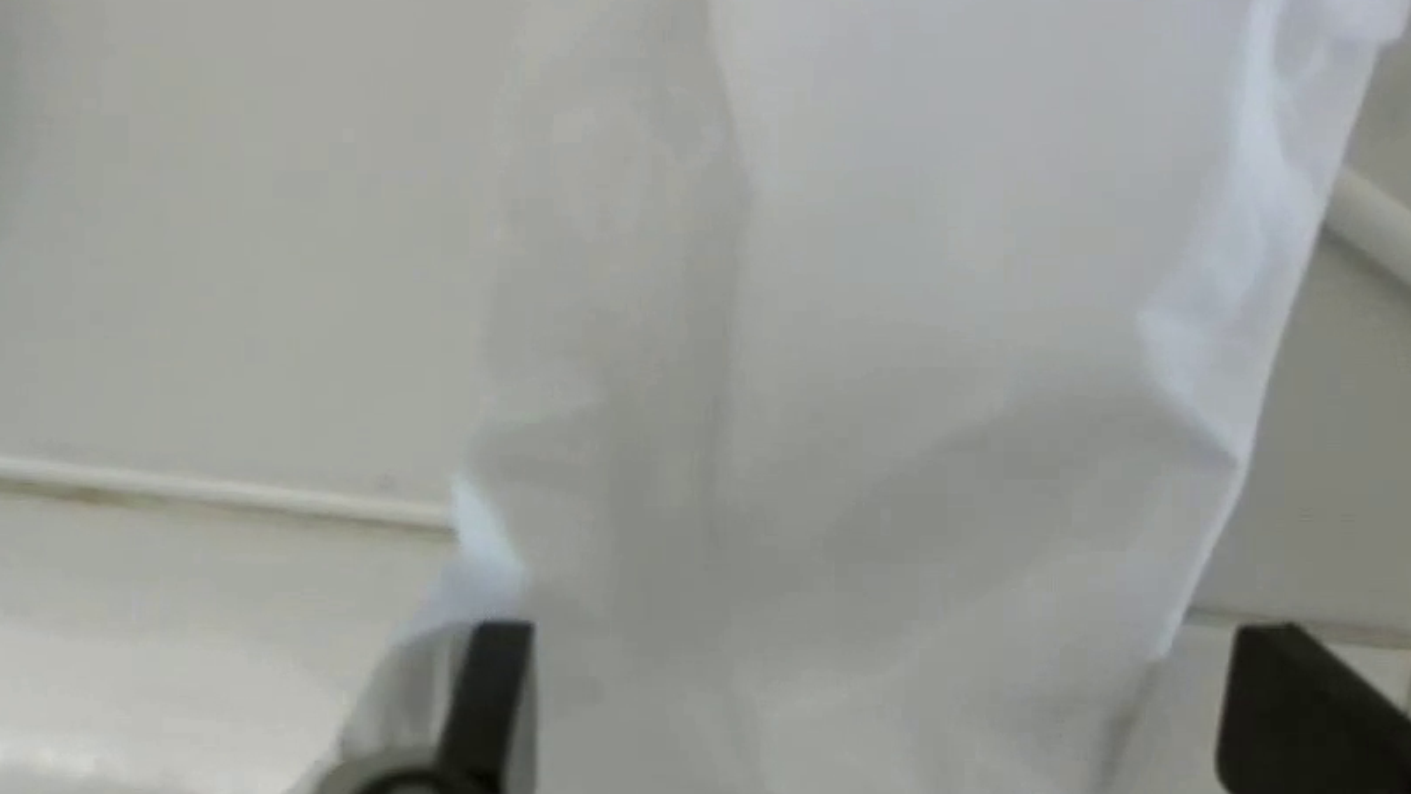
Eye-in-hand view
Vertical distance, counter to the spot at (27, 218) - 0 millimetres
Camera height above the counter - 178 millimetres
